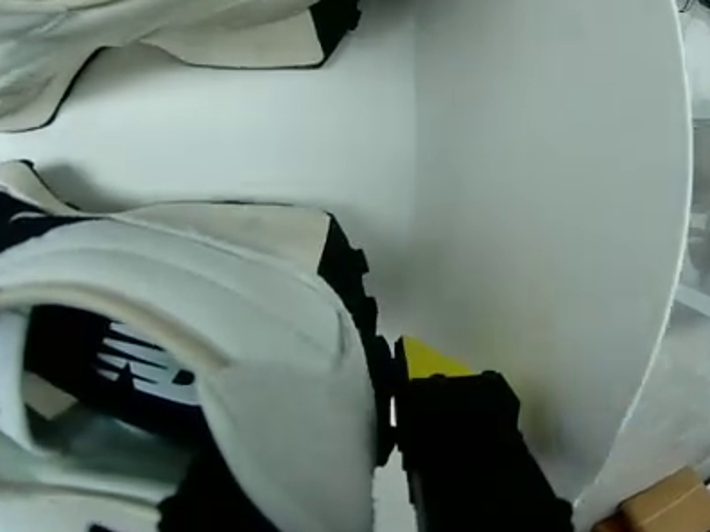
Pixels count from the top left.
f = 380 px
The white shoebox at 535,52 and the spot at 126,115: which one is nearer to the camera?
white shoebox at 535,52

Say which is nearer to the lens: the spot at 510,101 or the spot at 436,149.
spot at 510,101

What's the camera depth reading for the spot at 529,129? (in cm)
8.1

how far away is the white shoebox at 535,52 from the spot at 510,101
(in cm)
1.8

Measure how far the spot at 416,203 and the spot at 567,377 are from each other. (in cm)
11.8

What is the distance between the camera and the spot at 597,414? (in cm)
6.0

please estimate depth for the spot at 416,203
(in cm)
17.5

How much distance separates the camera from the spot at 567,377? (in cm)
7.1

